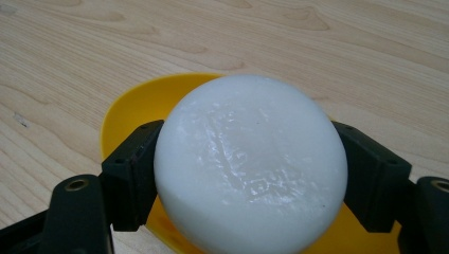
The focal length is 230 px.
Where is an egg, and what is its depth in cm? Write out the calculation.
Pixel: (251, 167)
Edges: (155, 164), (345, 164)
Apparent span = 345 - 155 = 190 px
Real span ≈ 5.5 cm
Distance = focal length × real span / apparent span = 230 × 5.5 / 190 = 6.7 cm
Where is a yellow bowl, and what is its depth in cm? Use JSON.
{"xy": [144, 105], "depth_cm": 11.2}
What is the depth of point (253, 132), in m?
0.064
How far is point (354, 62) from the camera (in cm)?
17.1
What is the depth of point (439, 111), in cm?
15.3
